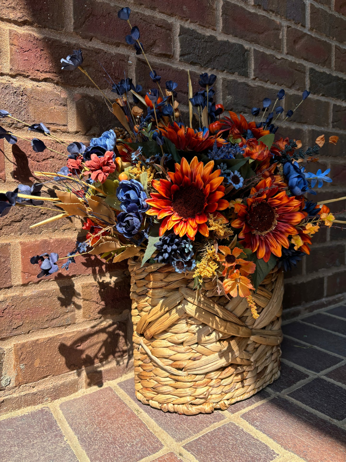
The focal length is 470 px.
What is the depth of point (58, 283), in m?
0.786
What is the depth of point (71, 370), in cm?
80.1
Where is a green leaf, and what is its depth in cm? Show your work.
Position in the image: (261, 268)
Endpoints: (254, 287), (271, 253)
Span in pixels = √((271 − 254)² + (287 − 253)²) = 38 px
Actual span ≈ 5.5 cm
Depth = focal length × actual span ÷ span in pixels = 470 × 5.5 ÷ 38 = 68.0 cm
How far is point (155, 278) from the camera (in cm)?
69.4
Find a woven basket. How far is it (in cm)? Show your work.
Position in the image: (201, 340)
Endpoints: (133, 325), (279, 358)
Span in pixels = √((279 − 133)² + (358 − 325)²) = 150 px
Actual span ≈ 22.6 cm
Depth = focal length × actual span ÷ span in pixels = 470 × 22.6 ÷ 150 = 70.8 cm
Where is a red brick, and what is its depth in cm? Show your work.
Position in the image: (50, 64)
Endpoints: (10, 51), (125, 71)
Span in pixels = √((125 − 10)² + (71 − 51)²) = 117 px
Actual span ≈ 18.7 cm
Depth = focal length × actual span ÷ span in pixels = 470 × 18.7 ÷ 117 = 75.1 cm
